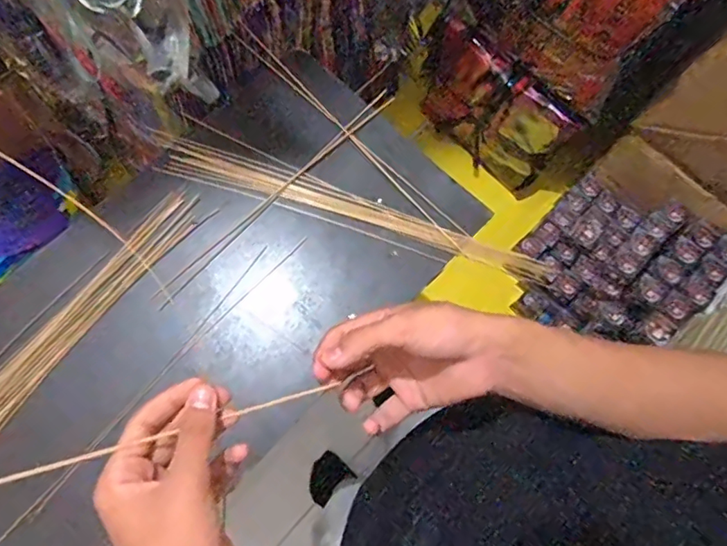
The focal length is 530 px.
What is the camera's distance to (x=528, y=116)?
1.325 meters

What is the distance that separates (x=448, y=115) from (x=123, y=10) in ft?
3.405

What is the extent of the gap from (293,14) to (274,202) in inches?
16.95

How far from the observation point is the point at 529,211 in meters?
1.633

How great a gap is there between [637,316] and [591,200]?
1.108ft

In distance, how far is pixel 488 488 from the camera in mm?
460

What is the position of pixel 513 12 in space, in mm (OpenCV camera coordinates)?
(321, -563, 1133)

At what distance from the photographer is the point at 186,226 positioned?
2.347 ft

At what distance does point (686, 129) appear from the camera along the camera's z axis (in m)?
1.166

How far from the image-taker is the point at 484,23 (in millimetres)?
1221

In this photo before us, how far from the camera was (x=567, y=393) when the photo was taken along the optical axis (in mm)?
399

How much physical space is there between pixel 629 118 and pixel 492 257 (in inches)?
27.52

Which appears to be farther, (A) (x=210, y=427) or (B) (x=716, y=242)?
(B) (x=716, y=242)

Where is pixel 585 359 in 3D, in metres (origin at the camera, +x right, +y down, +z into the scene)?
(0.160, 0.062, 0.403)

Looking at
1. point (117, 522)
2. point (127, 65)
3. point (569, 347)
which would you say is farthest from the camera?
point (127, 65)

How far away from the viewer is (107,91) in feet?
2.988

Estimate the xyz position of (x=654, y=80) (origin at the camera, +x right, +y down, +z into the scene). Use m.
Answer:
(0.584, -0.389, 1.086)

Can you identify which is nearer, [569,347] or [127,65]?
[569,347]

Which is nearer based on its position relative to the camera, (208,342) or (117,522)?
(117,522)

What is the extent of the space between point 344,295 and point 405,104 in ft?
3.509

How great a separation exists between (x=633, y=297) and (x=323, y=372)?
111.7 cm

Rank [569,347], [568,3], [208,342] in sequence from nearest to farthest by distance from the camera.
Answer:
[569,347]
[208,342]
[568,3]

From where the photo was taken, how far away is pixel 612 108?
3.907ft
